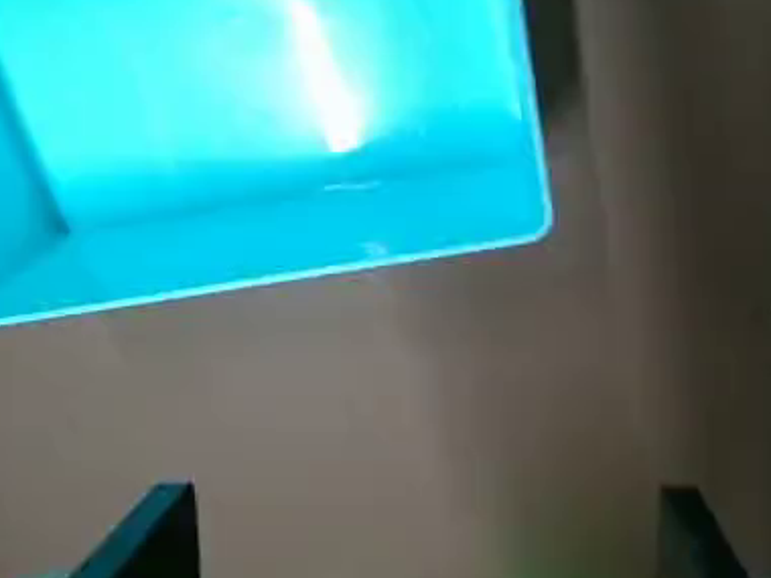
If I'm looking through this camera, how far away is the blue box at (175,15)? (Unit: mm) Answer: ~442 millimetres
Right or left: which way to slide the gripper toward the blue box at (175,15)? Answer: left
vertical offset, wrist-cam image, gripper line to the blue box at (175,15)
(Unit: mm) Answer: 142 millimetres up
